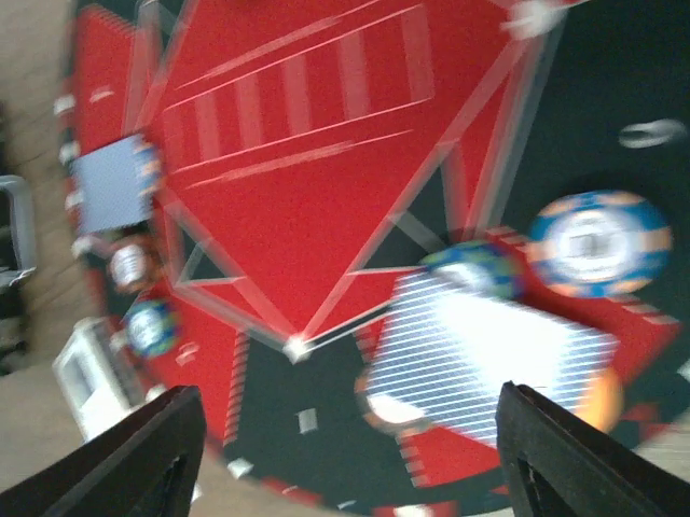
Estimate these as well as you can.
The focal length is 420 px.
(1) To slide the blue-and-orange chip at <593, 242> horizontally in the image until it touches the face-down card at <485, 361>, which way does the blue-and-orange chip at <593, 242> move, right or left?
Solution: Left.
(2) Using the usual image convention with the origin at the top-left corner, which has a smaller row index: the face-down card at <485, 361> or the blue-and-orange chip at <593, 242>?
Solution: The blue-and-orange chip.
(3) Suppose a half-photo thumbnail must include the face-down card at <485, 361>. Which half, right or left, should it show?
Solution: Right.
